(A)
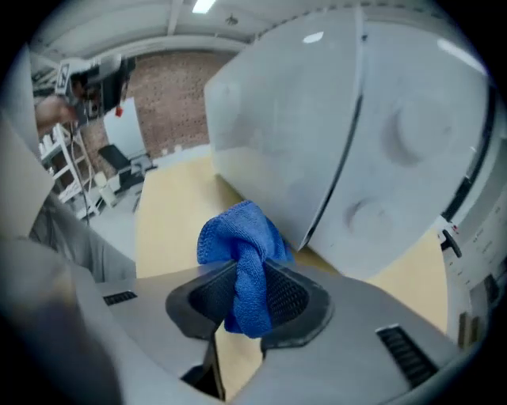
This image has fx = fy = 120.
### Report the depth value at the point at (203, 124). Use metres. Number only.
2.42

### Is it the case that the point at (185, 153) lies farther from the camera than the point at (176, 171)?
yes

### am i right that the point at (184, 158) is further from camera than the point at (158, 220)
yes

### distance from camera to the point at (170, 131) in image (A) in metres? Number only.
2.08

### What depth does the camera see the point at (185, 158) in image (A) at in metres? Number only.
2.58

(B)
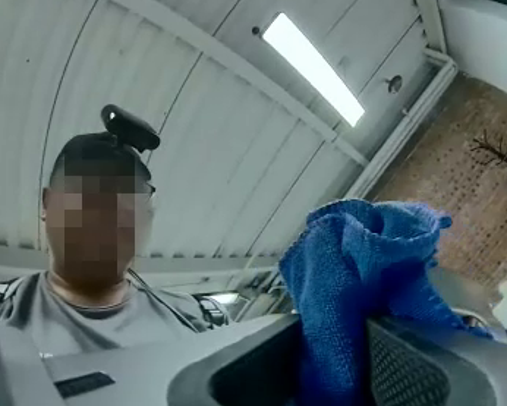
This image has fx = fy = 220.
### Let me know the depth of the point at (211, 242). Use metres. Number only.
2.64

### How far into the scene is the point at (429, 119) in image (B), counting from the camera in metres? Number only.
2.27

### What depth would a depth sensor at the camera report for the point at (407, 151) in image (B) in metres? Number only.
2.48

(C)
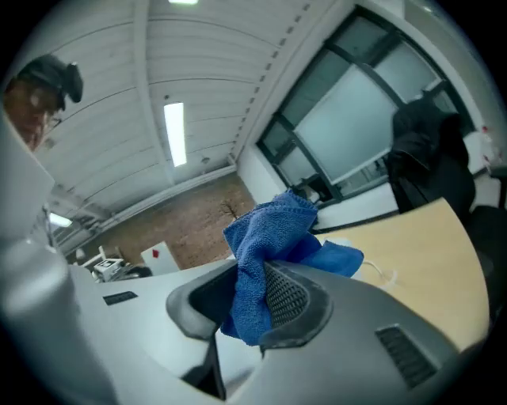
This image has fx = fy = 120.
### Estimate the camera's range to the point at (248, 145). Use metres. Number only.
2.95

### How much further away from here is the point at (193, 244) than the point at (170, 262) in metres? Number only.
0.83

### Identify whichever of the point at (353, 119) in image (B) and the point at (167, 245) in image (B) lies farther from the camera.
point at (167, 245) in image (B)

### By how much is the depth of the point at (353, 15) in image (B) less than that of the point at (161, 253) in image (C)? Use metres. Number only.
0.37

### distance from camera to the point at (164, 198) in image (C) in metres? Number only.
2.62

